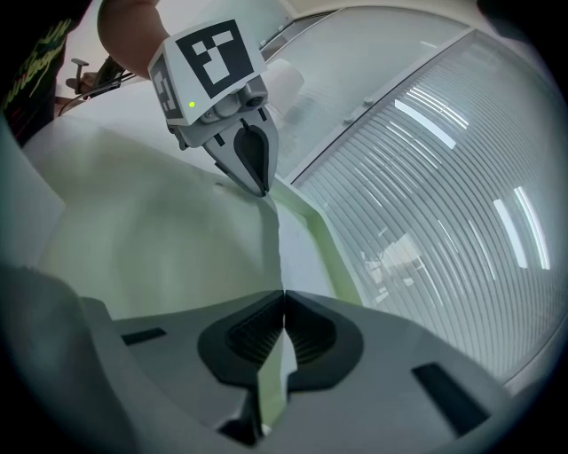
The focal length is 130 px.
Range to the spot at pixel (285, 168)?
0.434 meters
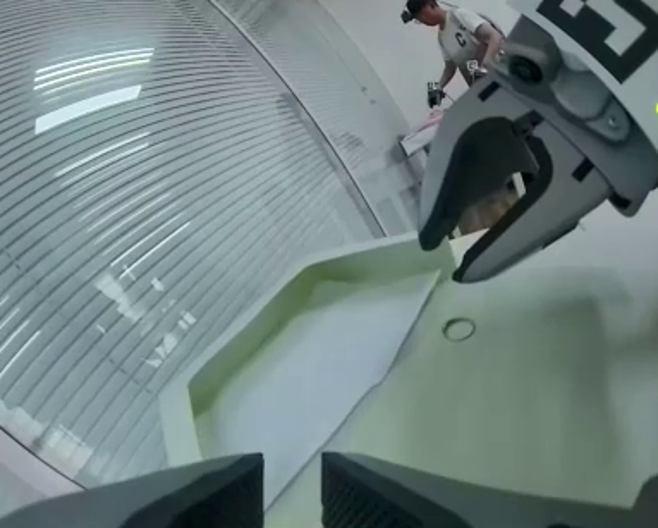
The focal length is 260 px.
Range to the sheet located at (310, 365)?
0.240 meters
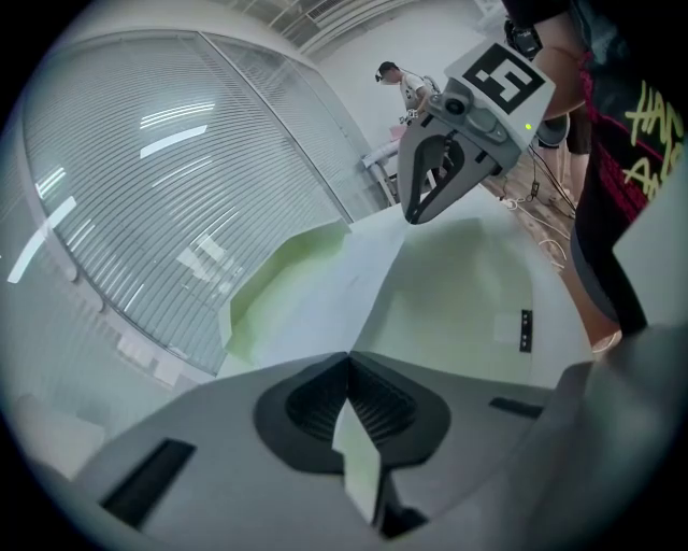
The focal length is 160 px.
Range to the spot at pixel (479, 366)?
0.101 meters
